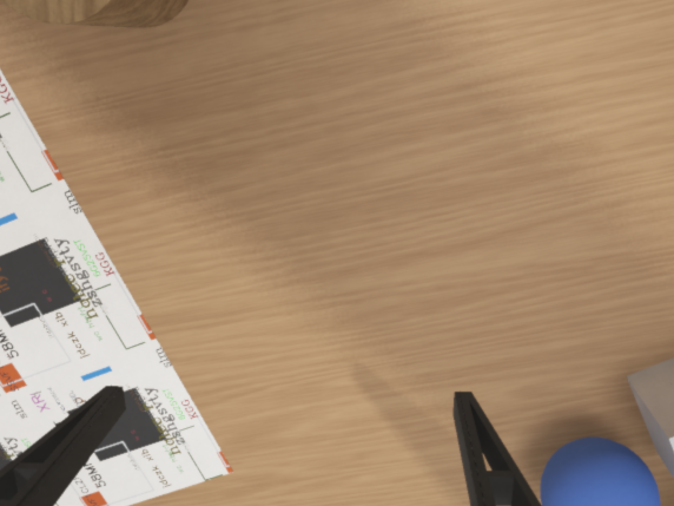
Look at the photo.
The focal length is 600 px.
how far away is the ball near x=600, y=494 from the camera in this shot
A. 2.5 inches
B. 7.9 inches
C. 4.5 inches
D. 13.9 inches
B
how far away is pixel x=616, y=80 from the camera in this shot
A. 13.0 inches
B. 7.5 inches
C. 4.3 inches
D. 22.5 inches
B
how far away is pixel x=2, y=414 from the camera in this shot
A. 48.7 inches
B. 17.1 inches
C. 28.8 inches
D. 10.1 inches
D
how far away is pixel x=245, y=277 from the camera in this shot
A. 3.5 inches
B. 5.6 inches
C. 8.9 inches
C
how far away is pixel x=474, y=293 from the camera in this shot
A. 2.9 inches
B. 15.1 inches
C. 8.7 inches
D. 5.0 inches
C
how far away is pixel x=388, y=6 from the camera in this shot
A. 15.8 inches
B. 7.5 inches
B
